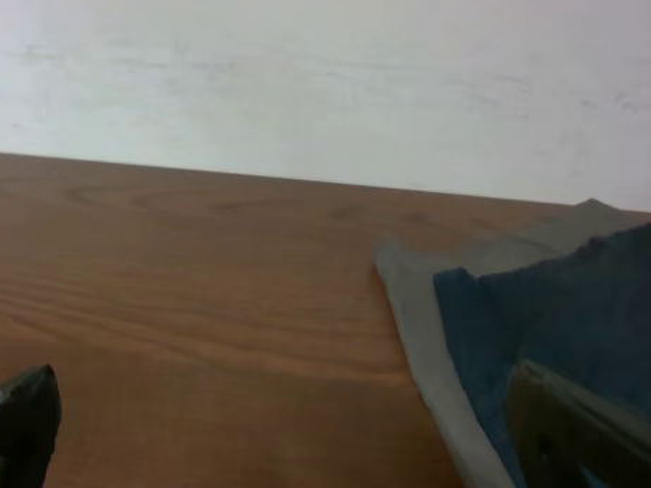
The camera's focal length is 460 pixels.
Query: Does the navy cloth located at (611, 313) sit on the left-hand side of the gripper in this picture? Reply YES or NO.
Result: NO
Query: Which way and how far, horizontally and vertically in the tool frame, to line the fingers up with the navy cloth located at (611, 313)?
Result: The alignment correction needed for the navy cloth located at (611, 313) in gripper coordinates is 0.233m to the right and 0.112m down.
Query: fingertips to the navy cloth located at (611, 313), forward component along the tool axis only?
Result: The forward distance from the fingertips along the tool axis to the navy cloth located at (611, 313) is 0.195m.
